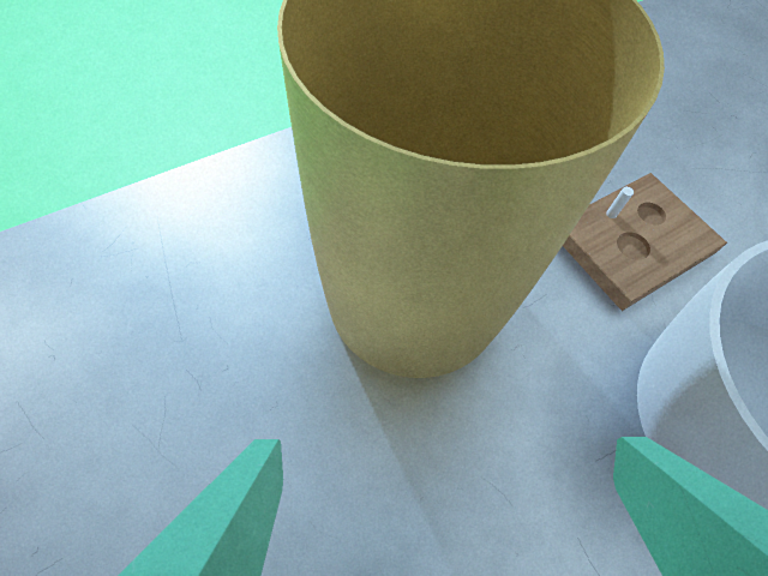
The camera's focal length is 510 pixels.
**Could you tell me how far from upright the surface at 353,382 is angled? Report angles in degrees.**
90

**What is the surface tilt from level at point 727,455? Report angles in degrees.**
87

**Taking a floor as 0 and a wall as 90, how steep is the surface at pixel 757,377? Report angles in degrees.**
0

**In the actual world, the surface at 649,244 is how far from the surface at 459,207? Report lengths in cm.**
22

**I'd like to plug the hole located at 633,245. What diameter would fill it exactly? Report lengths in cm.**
2

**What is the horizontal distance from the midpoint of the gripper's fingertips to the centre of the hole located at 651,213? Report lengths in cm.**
23

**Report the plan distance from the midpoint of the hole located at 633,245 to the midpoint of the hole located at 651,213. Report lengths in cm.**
3

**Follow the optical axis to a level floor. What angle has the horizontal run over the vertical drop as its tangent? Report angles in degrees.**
30

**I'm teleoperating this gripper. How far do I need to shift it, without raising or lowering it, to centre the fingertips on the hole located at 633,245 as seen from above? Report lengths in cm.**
21

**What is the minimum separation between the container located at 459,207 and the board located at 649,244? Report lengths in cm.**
5

